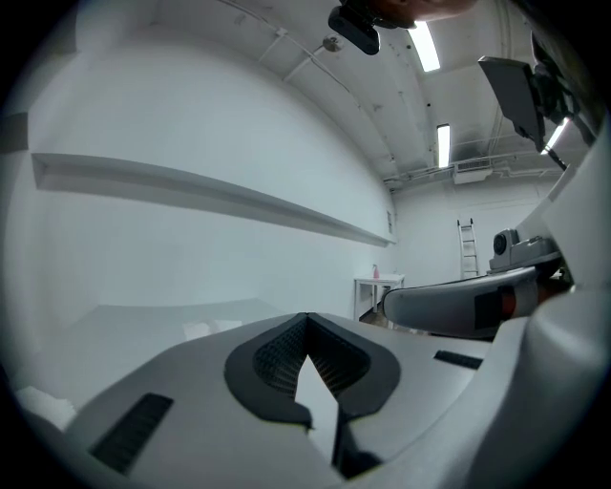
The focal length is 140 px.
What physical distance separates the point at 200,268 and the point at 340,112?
2592 mm

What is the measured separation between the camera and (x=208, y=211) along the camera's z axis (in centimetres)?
82.1

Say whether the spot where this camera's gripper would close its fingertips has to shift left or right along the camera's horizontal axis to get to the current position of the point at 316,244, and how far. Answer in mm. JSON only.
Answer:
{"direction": "right", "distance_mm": 106}

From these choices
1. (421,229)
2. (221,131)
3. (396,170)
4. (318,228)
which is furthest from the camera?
(421,229)

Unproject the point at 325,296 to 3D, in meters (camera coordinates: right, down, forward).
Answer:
(0.218, 0.610, 1.569)

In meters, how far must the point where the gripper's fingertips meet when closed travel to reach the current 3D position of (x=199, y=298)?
0.952

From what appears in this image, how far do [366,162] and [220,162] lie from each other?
2.806 meters

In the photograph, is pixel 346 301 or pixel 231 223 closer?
pixel 231 223

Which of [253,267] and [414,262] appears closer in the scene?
[253,267]

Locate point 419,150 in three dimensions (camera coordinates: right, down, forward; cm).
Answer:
(251.1, -204.9, 235.2)

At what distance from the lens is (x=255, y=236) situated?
1.052 metres

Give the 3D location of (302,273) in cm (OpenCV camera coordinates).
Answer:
(-3.5, 29.4, 135.5)

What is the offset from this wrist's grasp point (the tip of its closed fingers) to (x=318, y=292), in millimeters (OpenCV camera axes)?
(127, 484, 1389)

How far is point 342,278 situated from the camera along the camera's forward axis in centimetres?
184.5

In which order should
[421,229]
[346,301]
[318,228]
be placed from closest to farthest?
1. [318,228]
2. [346,301]
3. [421,229]

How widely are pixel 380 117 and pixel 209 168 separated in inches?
107.59

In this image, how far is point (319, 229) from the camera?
1.595m

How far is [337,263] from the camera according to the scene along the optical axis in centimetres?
178.6

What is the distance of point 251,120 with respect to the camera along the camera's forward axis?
2.880ft

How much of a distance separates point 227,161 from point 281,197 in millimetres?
446

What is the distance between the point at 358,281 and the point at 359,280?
2.3cm

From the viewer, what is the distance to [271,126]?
3.321 ft

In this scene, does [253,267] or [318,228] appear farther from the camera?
[318,228]

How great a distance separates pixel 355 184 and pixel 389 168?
70.60 inches

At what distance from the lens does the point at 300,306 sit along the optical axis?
4.276 ft

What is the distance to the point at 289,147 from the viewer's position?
1146 mm

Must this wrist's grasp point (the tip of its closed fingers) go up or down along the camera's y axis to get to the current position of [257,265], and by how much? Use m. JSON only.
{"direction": "down", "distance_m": 0.112}
